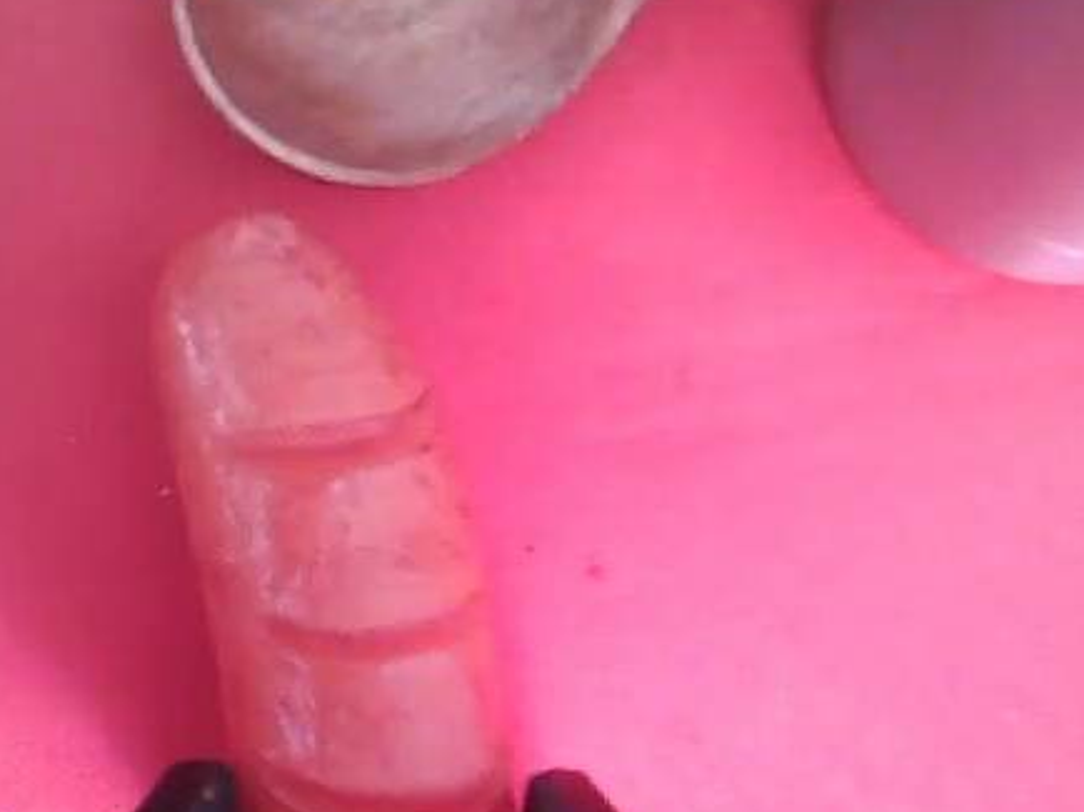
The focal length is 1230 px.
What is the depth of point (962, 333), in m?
0.148
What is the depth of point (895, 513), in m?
0.144
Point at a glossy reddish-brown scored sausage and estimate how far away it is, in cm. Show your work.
Location: (328, 525)
Edge pixels: (225, 702), (493, 672)
Apparent size = √((493 - 225)² + (702 - 672)²) = 270 px
Actual size ≈ 2.5 cm
Distance from the camera = focal length · actual size / apparent size = 1230 · 2.5 / 270 = 11.4 cm
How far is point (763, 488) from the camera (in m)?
0.144
